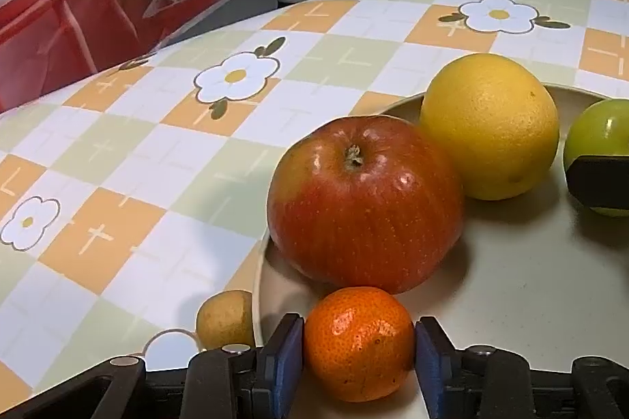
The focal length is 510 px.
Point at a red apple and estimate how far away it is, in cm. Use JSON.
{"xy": [364, 199], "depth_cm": 15.3}
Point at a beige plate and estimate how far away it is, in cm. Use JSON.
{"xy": [546, 280], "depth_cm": 18.3}
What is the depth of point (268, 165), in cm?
25.0
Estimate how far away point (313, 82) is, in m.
0.291
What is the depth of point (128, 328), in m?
0.196
